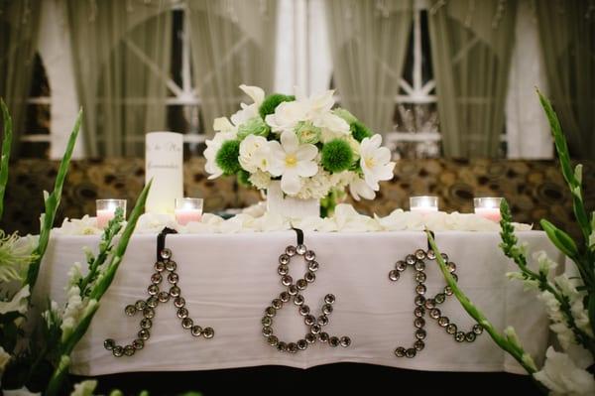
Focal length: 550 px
The true length of the white flower bouquet, not its pixel size, is 0.42 m.
